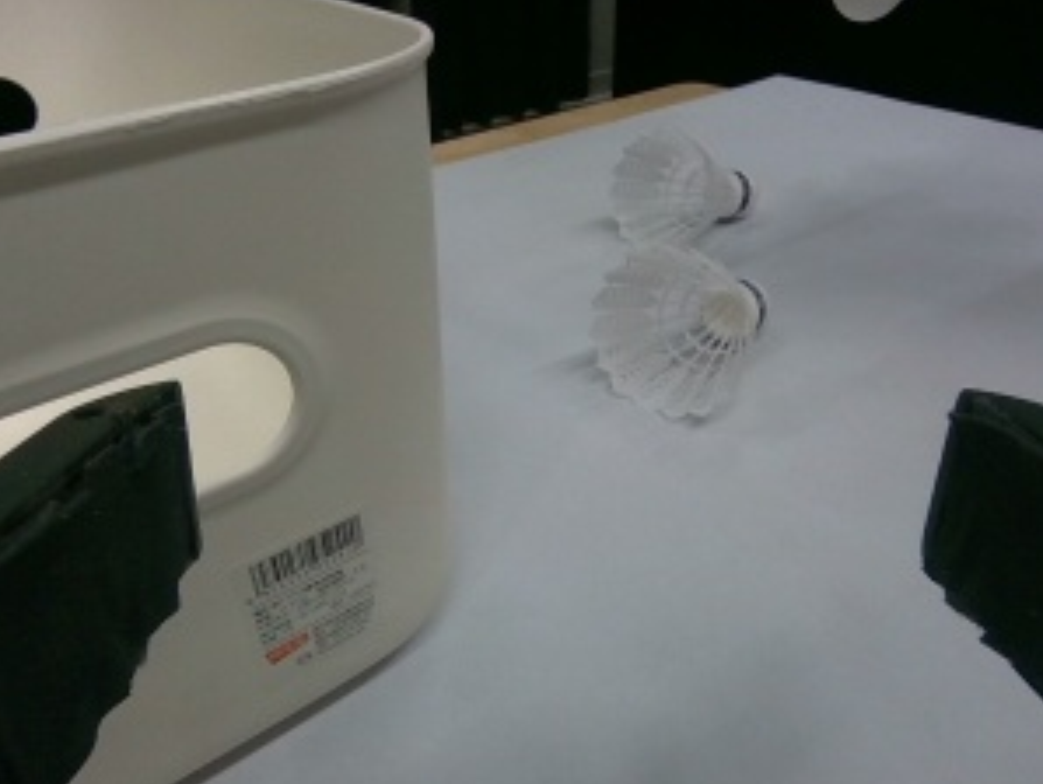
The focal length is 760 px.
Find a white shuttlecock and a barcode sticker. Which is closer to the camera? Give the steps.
White shuttlecock: pixel (677, 323), depth ≈ 29.4 cm
Barcode sticker: pixel (306, 589), depth ≈ 15.9 cm
Depths: 15.9 < 29.4
Closer: barcode sticker
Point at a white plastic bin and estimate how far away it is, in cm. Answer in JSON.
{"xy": [173, 229], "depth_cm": 10.8}
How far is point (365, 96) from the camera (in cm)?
12.1
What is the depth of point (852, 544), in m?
0.229
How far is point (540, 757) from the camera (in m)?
0.178
